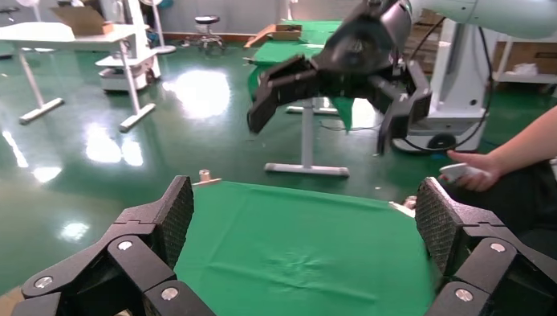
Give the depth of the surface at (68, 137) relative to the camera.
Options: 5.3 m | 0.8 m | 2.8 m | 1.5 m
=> 2.8 m
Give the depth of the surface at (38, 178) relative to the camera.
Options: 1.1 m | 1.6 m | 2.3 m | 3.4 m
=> 2.3 m
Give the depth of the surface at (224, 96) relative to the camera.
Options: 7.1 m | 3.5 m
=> 3.5 m
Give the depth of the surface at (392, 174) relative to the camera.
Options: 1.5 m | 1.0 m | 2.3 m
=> 2.3 m
